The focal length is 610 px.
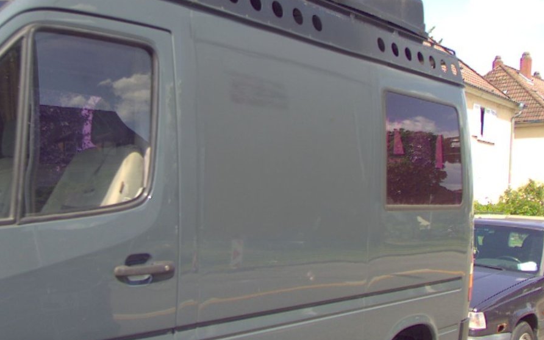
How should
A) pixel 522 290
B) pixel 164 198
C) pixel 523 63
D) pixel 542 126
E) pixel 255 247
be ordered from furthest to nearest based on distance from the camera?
pixel 523 63 → pixel 542 126 → pixel 522 290 → pixel 255 247 → pixel 164 198

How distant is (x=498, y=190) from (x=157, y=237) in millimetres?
30139

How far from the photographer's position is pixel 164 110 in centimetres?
216

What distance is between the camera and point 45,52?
1.79 metres

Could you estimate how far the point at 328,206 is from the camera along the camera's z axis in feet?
9.76

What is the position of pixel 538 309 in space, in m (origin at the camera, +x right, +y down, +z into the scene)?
(2.24, 1.17, 5.66)

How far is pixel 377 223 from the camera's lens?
3.26 meters

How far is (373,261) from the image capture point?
3.20 meters

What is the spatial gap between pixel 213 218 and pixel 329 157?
61.1 inches

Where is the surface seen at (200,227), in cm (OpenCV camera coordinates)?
(-27, 21, 226)

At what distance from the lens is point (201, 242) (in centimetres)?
225

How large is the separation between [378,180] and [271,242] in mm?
898

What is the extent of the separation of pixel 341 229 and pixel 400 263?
57 centimetres

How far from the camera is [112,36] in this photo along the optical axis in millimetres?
1995

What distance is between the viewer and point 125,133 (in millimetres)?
2025

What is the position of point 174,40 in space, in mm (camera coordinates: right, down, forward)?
(-356, -453, 2209)

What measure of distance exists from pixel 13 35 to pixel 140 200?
677 millimetres

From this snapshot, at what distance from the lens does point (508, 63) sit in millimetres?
42908

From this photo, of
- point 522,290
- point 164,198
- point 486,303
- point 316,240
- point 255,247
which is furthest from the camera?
point 522,290

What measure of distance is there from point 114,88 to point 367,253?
1664 mm

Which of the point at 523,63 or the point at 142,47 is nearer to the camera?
the point at 142,47

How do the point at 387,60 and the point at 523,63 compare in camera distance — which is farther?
the point at 523,63
